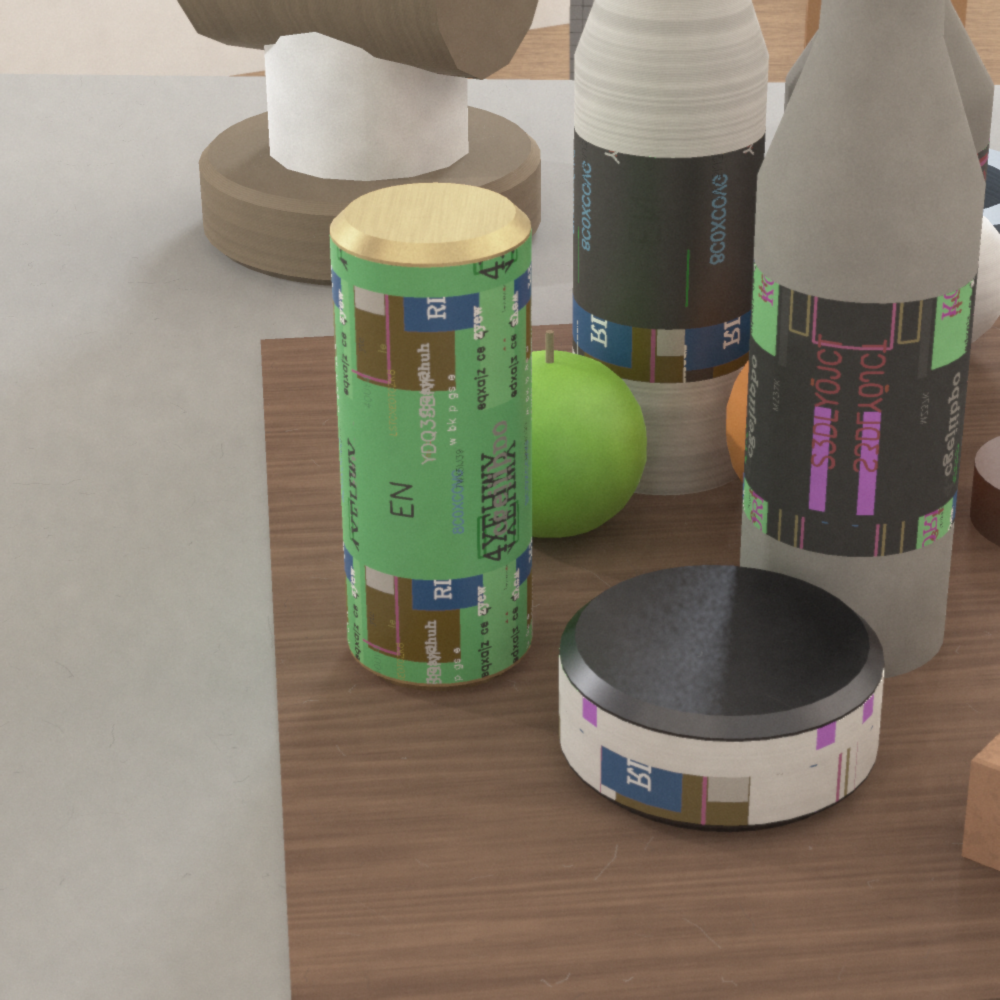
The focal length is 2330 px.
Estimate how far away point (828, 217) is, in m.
0.597
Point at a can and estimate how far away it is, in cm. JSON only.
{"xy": [720, 697], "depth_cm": 58.5}
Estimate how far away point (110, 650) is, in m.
0.677
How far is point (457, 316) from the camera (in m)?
0.599
